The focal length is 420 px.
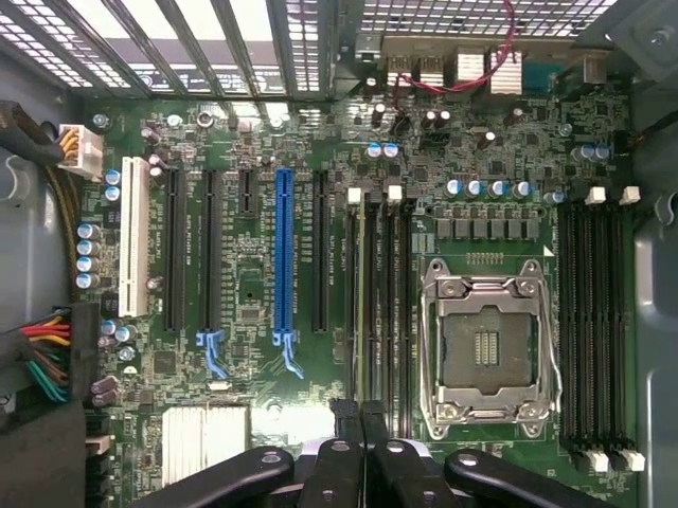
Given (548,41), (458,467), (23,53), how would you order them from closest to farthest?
(458,467) < (23,53) < (548,41)

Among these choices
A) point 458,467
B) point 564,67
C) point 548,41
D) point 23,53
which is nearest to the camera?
point 458,467

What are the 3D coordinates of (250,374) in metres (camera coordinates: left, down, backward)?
(0.049, 0.065, -0.235)

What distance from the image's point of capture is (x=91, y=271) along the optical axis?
230mm

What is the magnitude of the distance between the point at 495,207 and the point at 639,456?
15.6cm

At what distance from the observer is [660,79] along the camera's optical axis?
7.87 inches

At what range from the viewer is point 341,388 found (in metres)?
0.237

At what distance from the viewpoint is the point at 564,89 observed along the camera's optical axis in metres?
0.244

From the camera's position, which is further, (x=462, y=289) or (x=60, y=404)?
(x=462, y=289)

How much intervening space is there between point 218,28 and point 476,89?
5.42 inches

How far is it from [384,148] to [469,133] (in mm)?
54

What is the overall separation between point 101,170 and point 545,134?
260 mm

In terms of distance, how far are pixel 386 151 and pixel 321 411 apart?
5.95 inches

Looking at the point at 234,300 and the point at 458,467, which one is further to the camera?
the point at 234,300

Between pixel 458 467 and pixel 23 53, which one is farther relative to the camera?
pixel 23 53

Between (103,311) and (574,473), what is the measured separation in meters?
0.286

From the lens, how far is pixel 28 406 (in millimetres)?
193

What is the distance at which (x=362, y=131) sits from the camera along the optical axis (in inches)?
9.58

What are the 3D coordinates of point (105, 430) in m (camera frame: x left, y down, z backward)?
(0.129, 0.095, -0.229)

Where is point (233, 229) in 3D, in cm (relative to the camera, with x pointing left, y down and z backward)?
(6.0, -1.7, -23.8)

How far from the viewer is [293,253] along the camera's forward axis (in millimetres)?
239

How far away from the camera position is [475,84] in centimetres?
21.4

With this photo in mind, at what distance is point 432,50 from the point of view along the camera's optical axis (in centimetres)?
22.2
